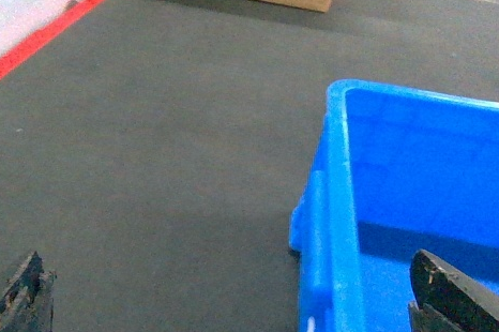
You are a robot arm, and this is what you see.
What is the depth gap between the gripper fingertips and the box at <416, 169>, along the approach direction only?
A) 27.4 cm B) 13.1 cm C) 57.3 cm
A
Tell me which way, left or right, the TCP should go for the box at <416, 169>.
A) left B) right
B
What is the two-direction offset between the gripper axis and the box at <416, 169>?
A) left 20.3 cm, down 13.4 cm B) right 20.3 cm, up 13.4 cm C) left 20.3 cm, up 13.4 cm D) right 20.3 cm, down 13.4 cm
D
